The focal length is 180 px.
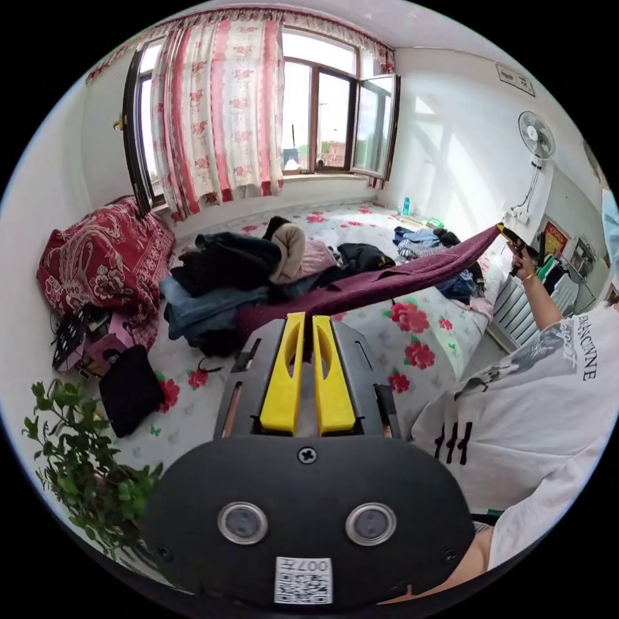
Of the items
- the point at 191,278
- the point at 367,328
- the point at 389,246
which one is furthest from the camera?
the point at 389,246

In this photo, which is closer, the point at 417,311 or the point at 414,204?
the point at 417,311

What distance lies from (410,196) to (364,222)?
154.3 centimetres

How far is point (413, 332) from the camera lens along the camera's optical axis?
1.173 m

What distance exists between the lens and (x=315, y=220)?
2.649 metres

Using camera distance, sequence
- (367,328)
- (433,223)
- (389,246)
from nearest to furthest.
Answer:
(367,328) → (389,246) → (433,223)

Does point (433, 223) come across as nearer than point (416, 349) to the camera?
No

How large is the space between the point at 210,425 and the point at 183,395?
0.870ft

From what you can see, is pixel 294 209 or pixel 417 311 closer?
pixel 417 311

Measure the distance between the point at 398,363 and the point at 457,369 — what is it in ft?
1.476

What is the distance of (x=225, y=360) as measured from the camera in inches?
40.62

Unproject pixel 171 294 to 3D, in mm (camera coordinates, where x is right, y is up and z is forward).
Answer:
(-733, 108, 785)

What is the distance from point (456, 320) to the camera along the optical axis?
4.152 feet

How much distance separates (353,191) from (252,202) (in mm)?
2181

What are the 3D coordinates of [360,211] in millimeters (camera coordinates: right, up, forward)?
(940, 2036, 3185)

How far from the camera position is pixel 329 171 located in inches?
121.76

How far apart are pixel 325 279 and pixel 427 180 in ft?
11.064

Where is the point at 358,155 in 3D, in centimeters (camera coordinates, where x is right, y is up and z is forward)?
(97.1, 338.9, 289.5)

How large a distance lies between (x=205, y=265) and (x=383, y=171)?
12.747ft

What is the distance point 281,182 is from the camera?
2.465m

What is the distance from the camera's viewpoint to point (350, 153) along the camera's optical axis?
111.69 inches

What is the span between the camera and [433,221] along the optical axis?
2893 mm

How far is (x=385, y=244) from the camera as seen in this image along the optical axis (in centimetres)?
219.3
